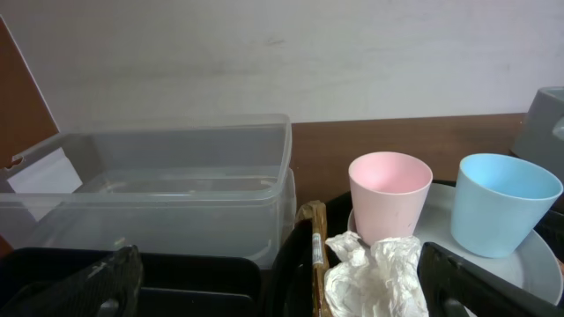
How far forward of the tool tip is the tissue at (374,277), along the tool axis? It's 8.9 centimeters.
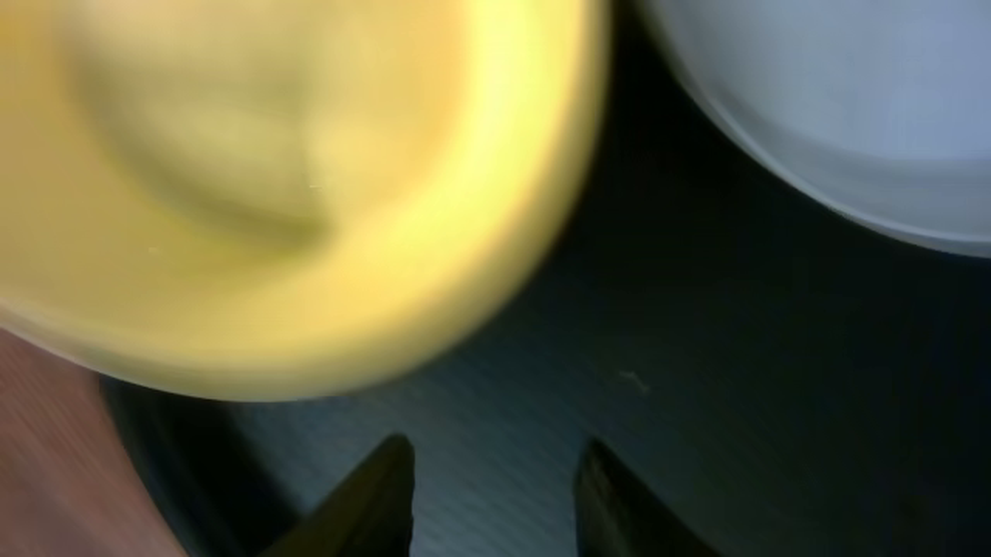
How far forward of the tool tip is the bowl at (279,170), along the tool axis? It's 6.3 centimeters.
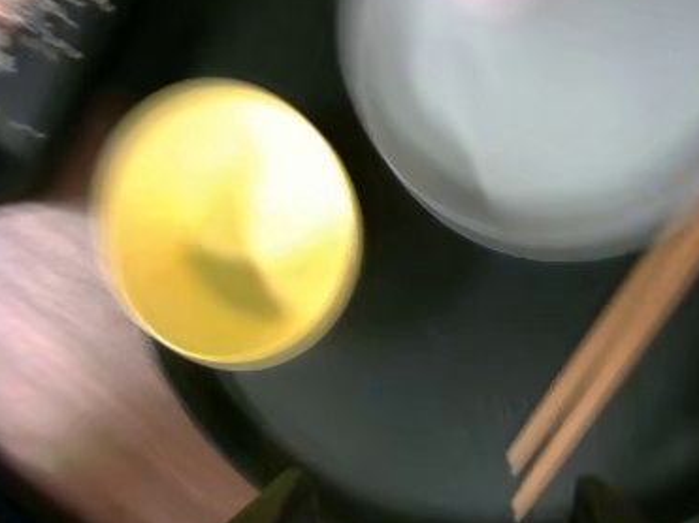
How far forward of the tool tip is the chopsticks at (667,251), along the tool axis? It's 18.7 centimeters.
